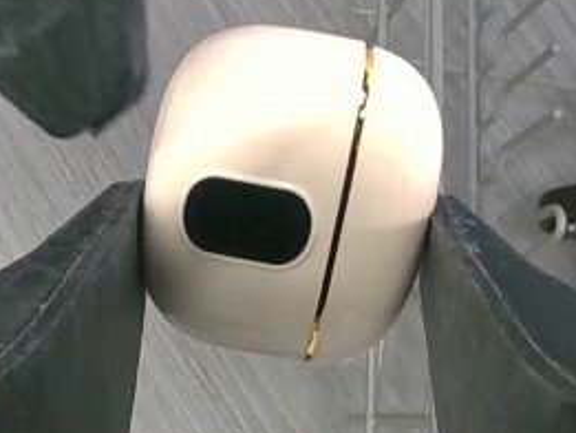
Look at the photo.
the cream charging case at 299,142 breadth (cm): 4.2
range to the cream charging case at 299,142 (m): 0.124
